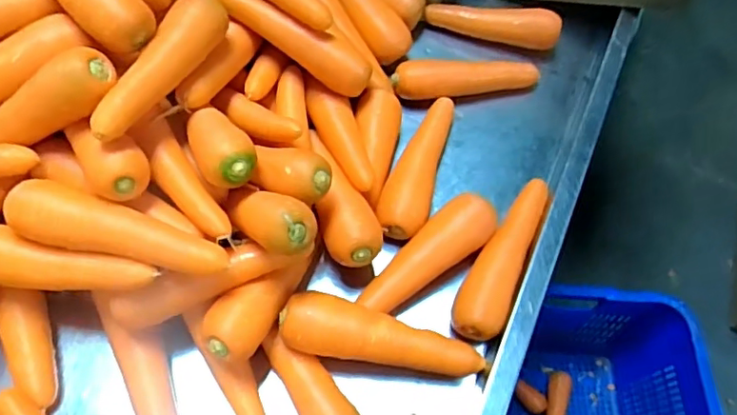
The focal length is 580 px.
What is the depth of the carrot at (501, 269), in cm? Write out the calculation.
Edges: (532, 179), (475, 341)
Physical size ≈ 16.4 cm
Size in pixels = √((532 − 475)² + (341 − 179)²) = 172 px
Distance from the camera = focal length × physical size ÷ size in pixels = 580 × 16.4 ÷ 172 = 55.3 cm
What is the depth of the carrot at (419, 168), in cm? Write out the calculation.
Edges: (439, 98), (396, 239)
Physical size ≈ 15.1 cm
Size in pixels = √((439 − 396)² + (239 − 98)²) = 147 px
Distance from the camera = focal length × physical size ÷ size in pixels = 580 × 15.1 ÷ 147 = 59.6 cm
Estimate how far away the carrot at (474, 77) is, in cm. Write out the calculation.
Edges: (392, 81), (538, 69)
Physical size ≈ 16.6 cm
Size in pixels = √((538 − 392)² + (81 − 69)²) = 146 px
Distance from the camera = focal length × physical size ÷ size in pixels = 580 × 16.6 ÷ 146 = 65.9 cm
